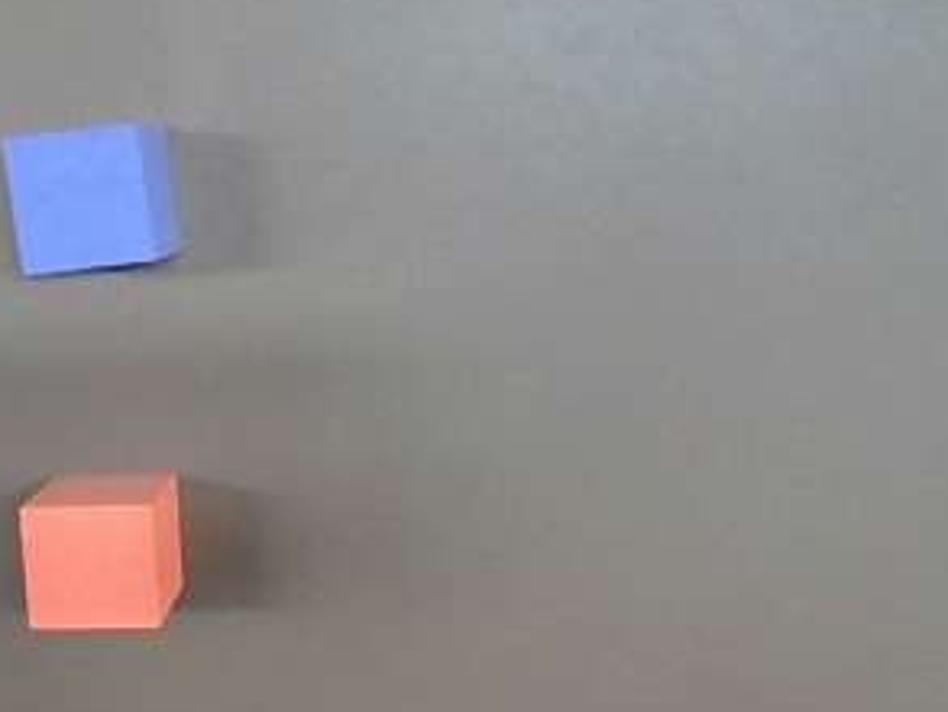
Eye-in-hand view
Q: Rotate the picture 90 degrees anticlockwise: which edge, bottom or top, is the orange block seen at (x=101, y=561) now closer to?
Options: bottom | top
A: bottom
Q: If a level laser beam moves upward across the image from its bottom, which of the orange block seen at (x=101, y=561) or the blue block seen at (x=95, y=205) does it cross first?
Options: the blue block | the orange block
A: the orange block
